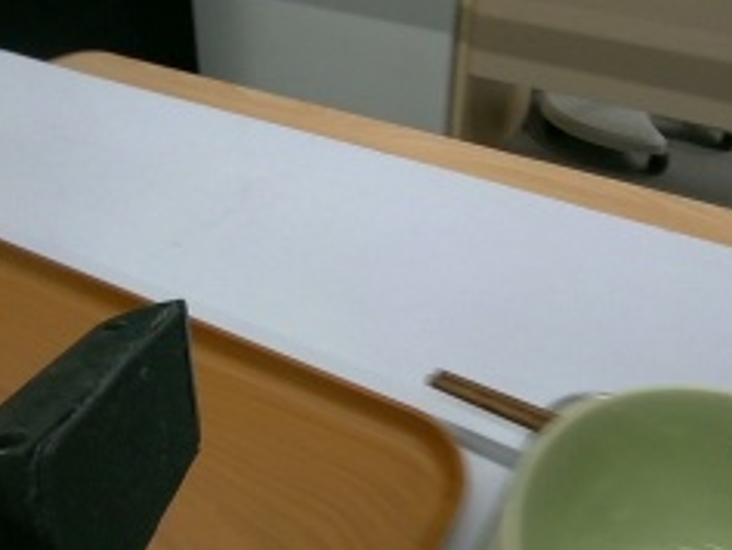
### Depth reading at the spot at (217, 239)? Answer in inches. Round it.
Approximately 15 inches.

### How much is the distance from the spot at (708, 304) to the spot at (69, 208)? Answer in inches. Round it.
Roughly 14 inches.

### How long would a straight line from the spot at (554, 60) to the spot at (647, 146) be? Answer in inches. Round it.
It's about 22 inches.

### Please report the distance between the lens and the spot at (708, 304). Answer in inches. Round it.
That's 13 inches.

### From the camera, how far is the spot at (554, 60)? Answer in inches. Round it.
Looks like 54 inches.

